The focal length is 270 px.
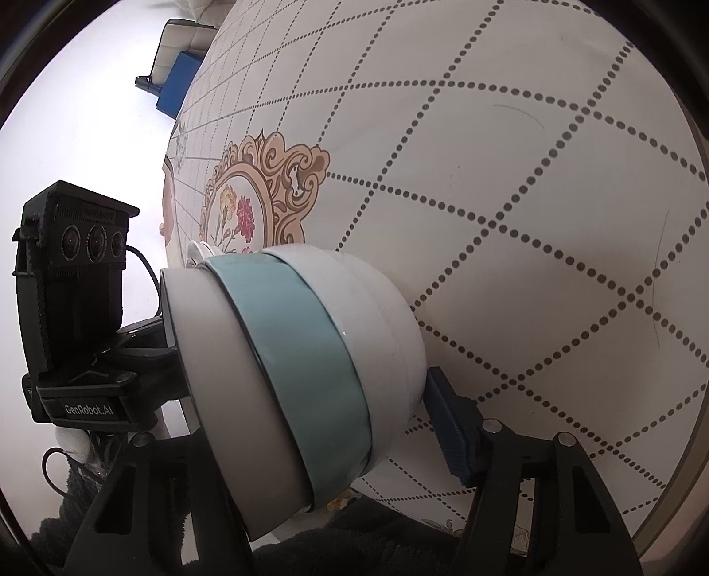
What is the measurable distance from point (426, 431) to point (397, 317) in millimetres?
87

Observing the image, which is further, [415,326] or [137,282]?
[137,282]

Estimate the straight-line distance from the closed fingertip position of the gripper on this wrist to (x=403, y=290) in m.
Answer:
0.05

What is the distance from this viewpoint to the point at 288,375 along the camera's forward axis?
0.07 metres

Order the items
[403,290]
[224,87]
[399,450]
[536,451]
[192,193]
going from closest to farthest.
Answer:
[536,451] < [403,290] < [399,450] < [224,87] < [192,193]

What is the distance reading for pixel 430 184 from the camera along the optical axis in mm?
108

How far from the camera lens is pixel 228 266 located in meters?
0.08

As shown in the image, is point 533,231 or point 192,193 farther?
point 192,193

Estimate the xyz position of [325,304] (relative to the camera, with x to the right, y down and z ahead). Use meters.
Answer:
(-0.008, 0.001, 0.083)

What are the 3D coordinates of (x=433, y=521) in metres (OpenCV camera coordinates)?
(0.064, 0.173, 0.155)

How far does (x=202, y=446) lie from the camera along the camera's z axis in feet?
0.21

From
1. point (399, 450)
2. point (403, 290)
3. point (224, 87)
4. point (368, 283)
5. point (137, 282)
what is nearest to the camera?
point (368, 283)

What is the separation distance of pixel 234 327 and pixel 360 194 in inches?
4.04

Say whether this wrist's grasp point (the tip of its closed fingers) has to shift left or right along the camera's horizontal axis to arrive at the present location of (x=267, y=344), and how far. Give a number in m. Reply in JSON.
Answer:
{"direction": "left", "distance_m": 0.023}

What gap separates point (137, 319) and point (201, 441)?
102.2cm

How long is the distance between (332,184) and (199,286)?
109 millimetres

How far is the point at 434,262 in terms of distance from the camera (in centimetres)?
11.8

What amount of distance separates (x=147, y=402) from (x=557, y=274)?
0.15 metres

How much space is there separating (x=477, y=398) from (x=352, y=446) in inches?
2.78

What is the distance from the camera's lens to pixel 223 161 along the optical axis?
0.899ft

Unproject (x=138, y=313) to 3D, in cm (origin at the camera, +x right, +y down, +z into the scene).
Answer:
(-78.5, 4.9, 77.4)

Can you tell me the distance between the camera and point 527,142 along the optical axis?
2.86 inches

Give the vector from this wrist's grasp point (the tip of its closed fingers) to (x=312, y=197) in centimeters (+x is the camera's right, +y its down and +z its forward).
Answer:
(-2.7, -10.4, 4.0)

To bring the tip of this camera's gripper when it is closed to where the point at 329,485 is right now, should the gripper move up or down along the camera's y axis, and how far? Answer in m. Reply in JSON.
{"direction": "down", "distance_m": 0.023}

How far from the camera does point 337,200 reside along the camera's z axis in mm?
153

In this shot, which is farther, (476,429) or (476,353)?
(476,353)

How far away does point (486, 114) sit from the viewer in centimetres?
7.9
